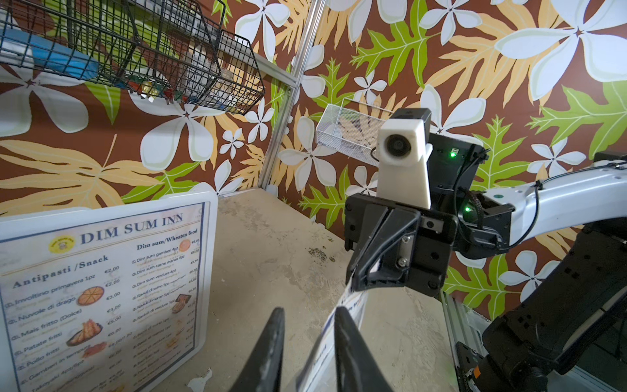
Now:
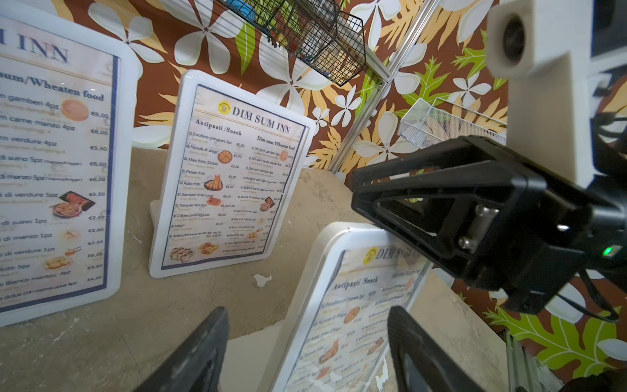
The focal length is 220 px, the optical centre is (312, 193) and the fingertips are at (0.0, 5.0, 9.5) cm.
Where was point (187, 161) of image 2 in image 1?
[21, 338]
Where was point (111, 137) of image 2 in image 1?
out of view
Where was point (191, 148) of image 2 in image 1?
[20, 321]
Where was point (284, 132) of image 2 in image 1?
[176, 222]
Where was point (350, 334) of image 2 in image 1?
out of view
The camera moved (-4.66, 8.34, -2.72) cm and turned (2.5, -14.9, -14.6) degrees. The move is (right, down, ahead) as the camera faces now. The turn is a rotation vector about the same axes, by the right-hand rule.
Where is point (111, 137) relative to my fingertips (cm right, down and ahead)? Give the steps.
Match in image 1: out of view, so can't triangulate
Depth by eye ~ 17.6 cm
Right of the camera ~ -16.2 cm
Down from the camera ~ -4.3 cm
Offset = (right, down, depth) - fingertips = (-16.2, -4.3, 17.6) - (0.0, 5.0, 9.5) = (-16.2, -9.3, 8.1) cm
If I closed now, would that point be between the fingertips? no
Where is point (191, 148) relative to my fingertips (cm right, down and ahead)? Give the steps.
Match in image 1: (20, 321)
Lens distortion: small, but non-square pixels can throw off triangulation
Depth by eye ~ 21.9 cm
Right of the camera ~ -12.1 cm
Down from the camera ~ -4.2 cm
Offset = (right, down, depth) - fingertips = (-12.1, -4.2, 21.9) - (0.0, 5.0, 9.5) = (-12.1, -9.2, 12.4) cm
If I closed now, would that point be between the fingertips? no
